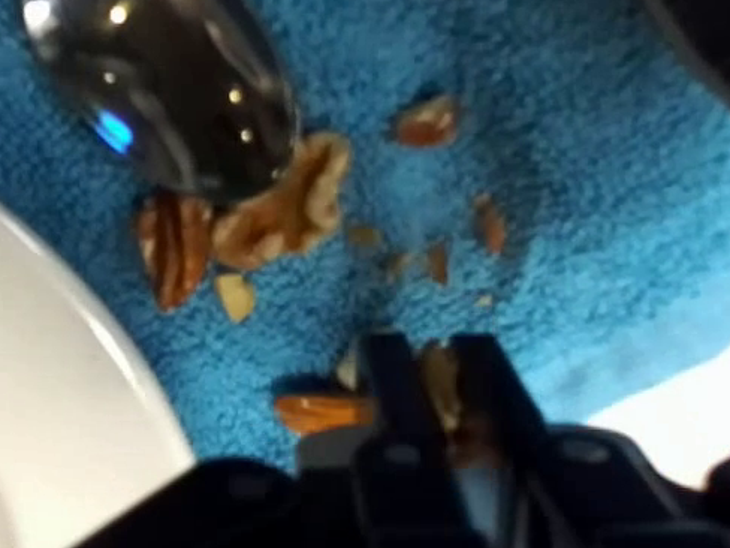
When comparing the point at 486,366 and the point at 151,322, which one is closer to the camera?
the point at 486,366

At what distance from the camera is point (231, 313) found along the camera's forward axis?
18.4 cm

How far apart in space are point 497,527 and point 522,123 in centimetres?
6.5

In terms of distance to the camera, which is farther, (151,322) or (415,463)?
(151,322)

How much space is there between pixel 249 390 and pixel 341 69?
6.1cm

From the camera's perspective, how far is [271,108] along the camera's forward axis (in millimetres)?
162

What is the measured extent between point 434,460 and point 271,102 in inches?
2.44

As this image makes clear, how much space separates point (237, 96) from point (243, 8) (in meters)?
0.013

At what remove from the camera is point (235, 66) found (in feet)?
0.520

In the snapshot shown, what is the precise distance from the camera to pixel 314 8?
16.0 cm

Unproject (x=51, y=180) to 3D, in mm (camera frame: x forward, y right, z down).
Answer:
(166, -49, -15)

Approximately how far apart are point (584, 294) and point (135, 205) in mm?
78

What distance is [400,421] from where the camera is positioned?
138 millimetres

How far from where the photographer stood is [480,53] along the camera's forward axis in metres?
0.169

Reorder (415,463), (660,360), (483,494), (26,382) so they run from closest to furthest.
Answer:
(415,463) → (483,494) → (26,382) → (660,360)

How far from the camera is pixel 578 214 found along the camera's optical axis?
0.186 metres

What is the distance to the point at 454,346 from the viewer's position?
0.553 feet

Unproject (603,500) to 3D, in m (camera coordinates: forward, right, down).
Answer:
(0.121, 0.025, 0.024)

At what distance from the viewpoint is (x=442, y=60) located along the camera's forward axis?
0.168m

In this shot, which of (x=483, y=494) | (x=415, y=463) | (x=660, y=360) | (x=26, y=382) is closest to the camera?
(x=415, y=463)

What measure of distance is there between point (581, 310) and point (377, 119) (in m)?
0.053

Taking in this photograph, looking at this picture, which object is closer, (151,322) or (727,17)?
(727,17)

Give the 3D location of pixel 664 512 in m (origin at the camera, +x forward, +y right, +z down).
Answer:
(0.117, 0.030, 0.024)
